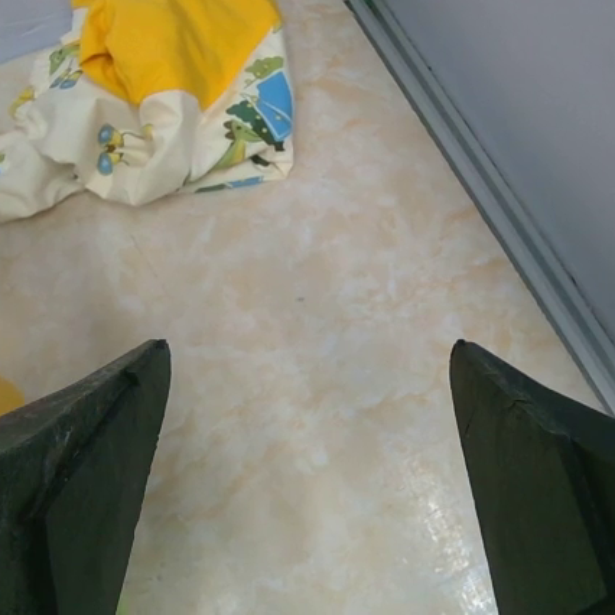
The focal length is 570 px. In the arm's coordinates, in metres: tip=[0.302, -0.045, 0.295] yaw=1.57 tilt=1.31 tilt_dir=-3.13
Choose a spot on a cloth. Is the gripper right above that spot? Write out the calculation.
Cloth: at (83, 137)
Going straight down, the gripper lands at: (323, 466)
Offset right in the image: about -0.189 m
Offset up in the image: about 0.237 m
Image right, in the arm's axes = (cos(yaw), sin(yaw)) = (cos(1.57), sin(1.57)) = (0.001, 1.000)
Image up, in the arm's axes = (-sin(yaw), cos(yaw)) = (-1.000, 0.001)
Move = offset right * image right + offset up * image up = -0.189 * (0.001, 1.000) + 0.237 * (-1.000, 0.001) = (-0.237, -0.189) m
Target = tip + move = (0.302, -0.045) + (-0.237, -0.189) = (0.065, -0.234) m
Distance to move = sqrt((-0.237)^2 + (-0.189)^2) = 0.303 m
Lined up (within 0.02 m)? 0.303 >= 0.02, so no
